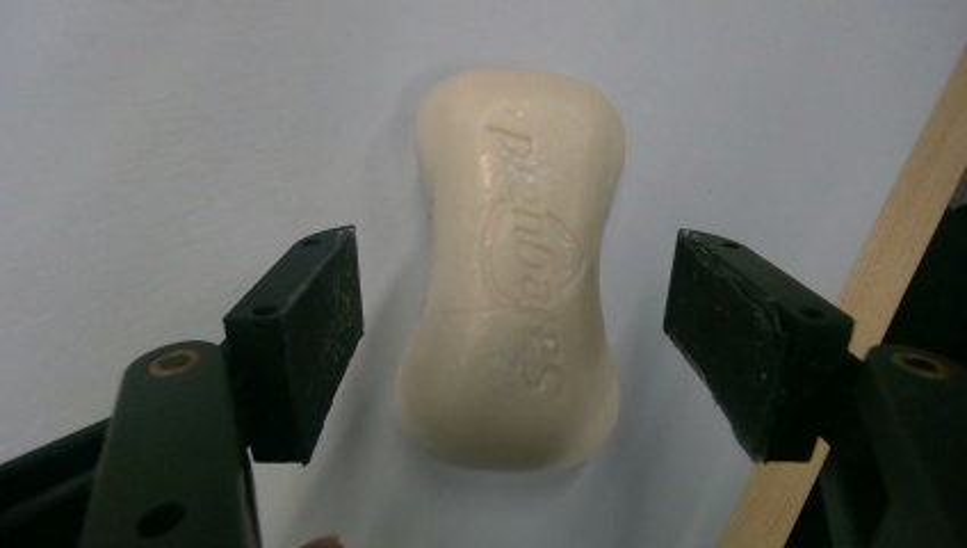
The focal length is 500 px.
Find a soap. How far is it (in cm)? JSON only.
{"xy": [505, 373], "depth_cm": 10.3}
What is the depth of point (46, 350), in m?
0.122
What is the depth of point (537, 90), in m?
0.110
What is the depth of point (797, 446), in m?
0.077
